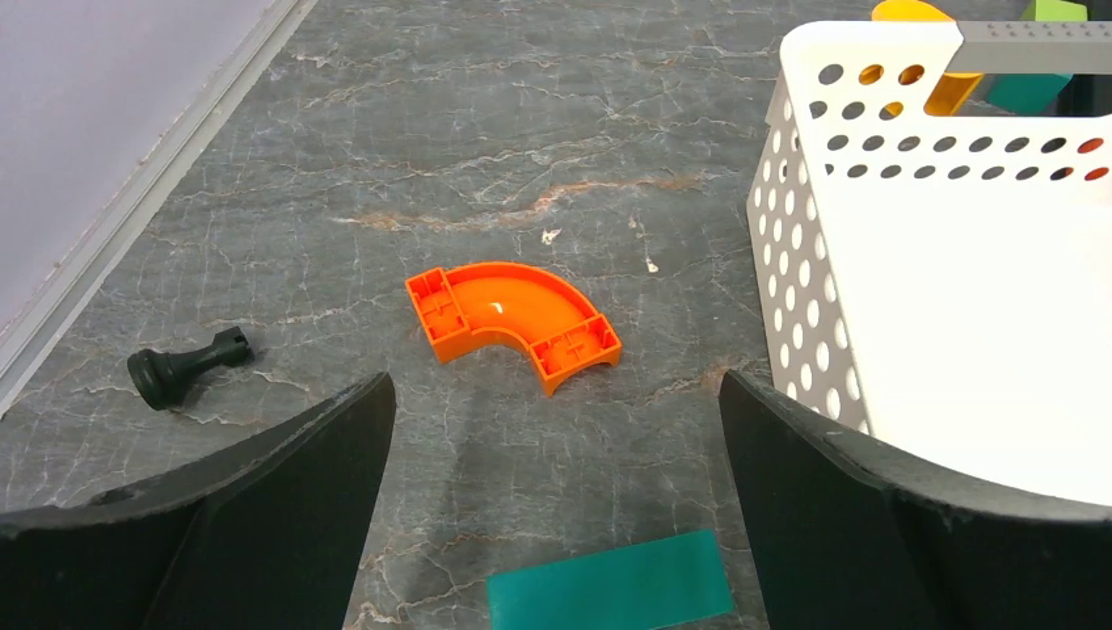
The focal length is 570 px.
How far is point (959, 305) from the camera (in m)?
0.235
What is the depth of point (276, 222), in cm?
26.1
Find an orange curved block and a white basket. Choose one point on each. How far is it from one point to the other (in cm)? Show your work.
Orange curved block: pixel (510, 320), depth ≈ 22.5 cm
White basket: pixel (813, 330), depth ≈ 17.5 cm
Gap across the image ≈ 9.8 cm
Depth gap = 22.5 − 17.5 = 5.0 cm
Total distance = √(gap across the image² + depth gap²) = √(9.8² + 5.0²) = 11.0 cm
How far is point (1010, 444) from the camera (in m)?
0.207
